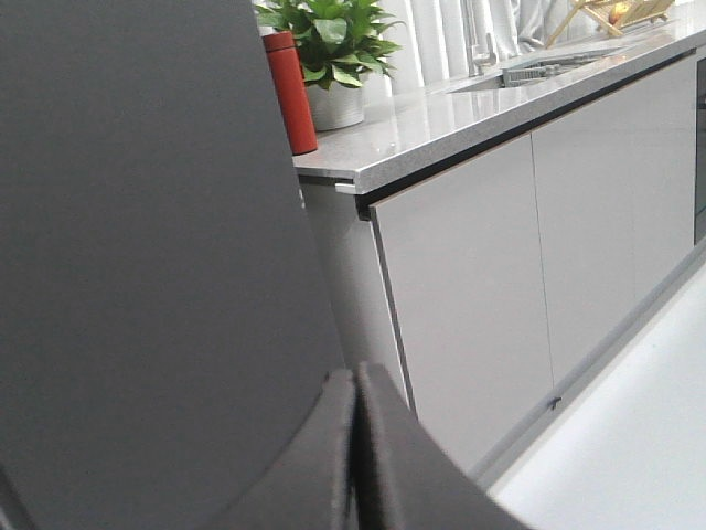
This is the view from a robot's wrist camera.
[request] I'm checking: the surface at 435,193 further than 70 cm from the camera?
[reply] yes
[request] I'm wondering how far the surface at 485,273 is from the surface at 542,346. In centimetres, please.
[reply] 38.0 cm
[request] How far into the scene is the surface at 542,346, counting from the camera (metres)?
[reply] 1.454 m
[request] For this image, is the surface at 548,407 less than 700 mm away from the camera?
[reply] no
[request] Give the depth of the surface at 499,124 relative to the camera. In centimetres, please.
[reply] 112.0 cm
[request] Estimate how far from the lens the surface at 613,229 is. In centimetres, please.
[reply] 164.1 cm
